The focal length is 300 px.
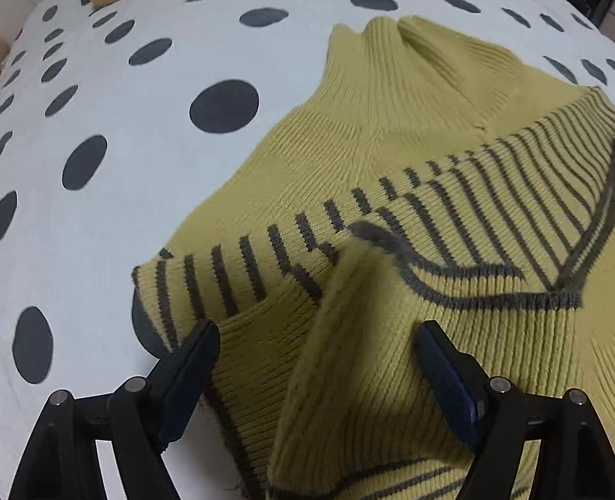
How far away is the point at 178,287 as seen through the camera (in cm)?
15.2

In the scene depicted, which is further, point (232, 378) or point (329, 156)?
point (329, 156)

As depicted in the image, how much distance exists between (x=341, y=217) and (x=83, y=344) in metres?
0.193

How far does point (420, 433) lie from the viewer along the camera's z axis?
9.6 centimetres

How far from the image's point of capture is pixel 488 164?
0.161 m

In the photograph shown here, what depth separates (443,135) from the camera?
18.3cm

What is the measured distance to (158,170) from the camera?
20.1cm

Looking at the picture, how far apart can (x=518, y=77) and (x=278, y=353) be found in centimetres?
31.0

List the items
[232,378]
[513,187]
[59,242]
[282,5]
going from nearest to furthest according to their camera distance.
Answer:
[232,378] < [513,187] < [59,242] < [282,5]

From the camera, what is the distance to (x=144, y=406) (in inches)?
2.54

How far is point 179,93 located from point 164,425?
265 millimetres

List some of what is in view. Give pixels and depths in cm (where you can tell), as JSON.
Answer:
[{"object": "bedspread", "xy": [95, 216], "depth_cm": 19.1}, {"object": "sweater", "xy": [420, 188]}]

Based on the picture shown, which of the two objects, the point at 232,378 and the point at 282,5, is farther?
the point at 282,5

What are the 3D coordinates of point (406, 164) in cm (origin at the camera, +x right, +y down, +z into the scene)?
(6.2, -5.3, 17.5)

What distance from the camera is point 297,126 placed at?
0.632ft

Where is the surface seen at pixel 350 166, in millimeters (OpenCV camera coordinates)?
(26, -51, 177)

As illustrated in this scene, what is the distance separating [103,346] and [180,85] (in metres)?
0.232

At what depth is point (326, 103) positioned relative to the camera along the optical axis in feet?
0.649
